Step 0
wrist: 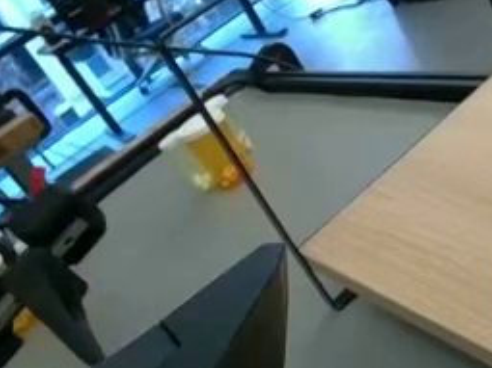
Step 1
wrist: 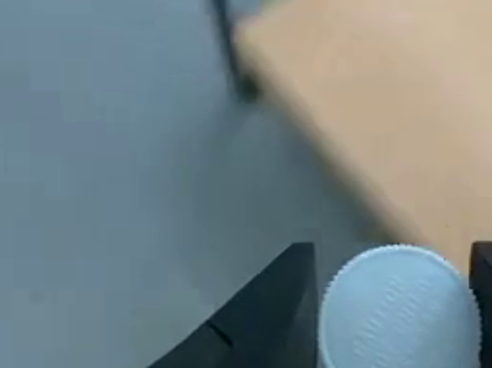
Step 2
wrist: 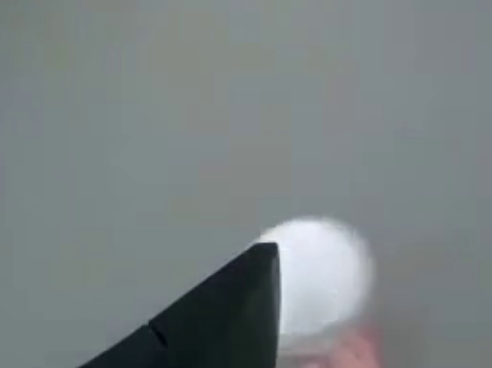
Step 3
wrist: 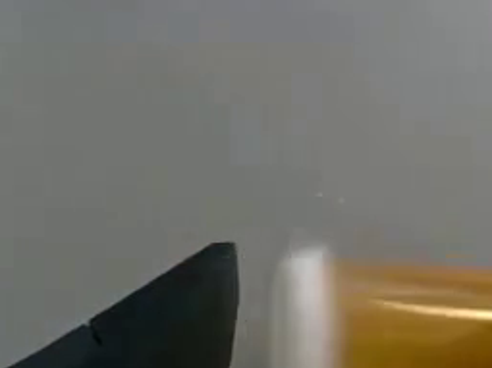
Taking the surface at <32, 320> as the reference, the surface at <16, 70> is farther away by 0.04m.
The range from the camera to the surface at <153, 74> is 0.20m.
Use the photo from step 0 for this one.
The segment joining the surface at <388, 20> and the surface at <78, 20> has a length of 1.48m.
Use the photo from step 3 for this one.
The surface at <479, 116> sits 0.19m from the camera.
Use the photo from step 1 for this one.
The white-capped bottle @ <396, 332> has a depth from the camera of 0.10m.
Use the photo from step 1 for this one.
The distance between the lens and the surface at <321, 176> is 0.23m.
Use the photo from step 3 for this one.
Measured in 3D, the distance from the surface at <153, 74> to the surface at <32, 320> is 0.08m.
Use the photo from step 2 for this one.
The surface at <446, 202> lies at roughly 0.20m from the camera.
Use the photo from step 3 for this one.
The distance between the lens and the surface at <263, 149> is 0.19m.
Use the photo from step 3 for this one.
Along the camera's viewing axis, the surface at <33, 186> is 0.19m out.
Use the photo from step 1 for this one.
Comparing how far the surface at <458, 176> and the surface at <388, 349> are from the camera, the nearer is the surface at <388, 349>.
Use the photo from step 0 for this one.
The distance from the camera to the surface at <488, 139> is 0.29m.
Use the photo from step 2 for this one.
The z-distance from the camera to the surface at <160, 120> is 0.25m.
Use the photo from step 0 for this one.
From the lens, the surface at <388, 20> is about 2.91m away.
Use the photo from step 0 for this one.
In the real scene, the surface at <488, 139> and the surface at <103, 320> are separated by 0.28m, point to point.
